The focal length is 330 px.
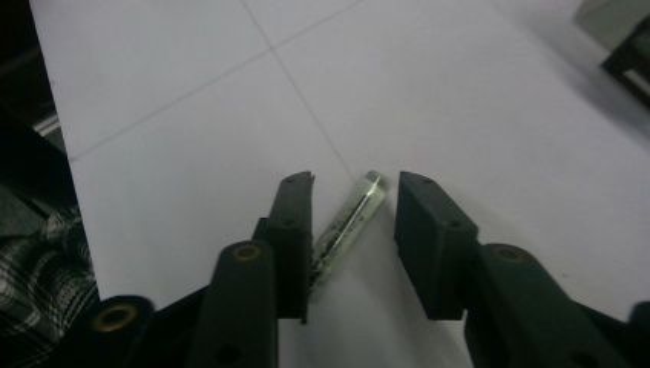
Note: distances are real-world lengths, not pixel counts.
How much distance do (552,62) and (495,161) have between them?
0.161ft

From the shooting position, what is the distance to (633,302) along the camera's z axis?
101 millimetres

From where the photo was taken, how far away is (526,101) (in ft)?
0.416

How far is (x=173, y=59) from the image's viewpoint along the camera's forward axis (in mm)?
161

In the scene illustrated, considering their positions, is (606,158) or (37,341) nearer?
(606,158)

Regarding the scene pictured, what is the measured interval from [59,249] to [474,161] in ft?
0.852

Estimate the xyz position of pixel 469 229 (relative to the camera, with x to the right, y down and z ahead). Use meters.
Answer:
(0.031, 0.010, 0.071)

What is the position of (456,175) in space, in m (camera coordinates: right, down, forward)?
(0.048, -0.003, 0.122)

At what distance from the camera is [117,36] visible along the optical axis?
0.172 m

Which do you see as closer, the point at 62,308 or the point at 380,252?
the point at 380,252

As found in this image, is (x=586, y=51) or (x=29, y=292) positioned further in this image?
(x=29, y=292)

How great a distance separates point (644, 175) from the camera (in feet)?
0.367

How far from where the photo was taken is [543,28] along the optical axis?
13.6 cm

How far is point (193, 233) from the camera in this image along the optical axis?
131 millimetres

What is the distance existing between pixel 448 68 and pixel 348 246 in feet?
0.274

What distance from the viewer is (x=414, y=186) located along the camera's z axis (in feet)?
0.290

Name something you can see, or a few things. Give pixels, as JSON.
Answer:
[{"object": "small clear tube", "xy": [348, 226]}]

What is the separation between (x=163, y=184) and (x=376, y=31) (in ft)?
0.374
